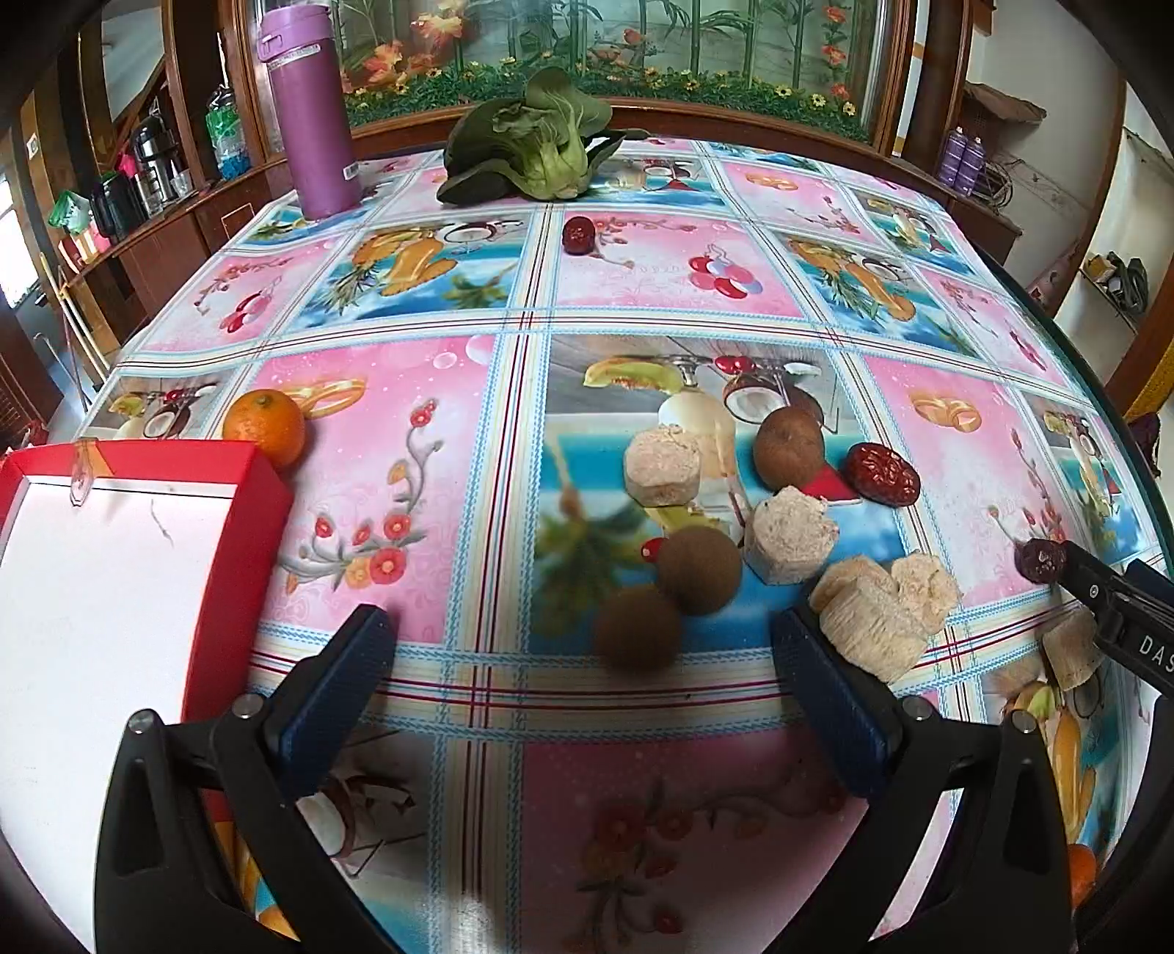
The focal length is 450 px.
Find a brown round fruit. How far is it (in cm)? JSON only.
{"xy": [637, 628], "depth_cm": 10.0}
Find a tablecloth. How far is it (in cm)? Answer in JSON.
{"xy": [412, 470], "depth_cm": 14.1}
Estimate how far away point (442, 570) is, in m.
0.121
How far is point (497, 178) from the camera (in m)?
0.266
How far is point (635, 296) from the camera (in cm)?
19.8
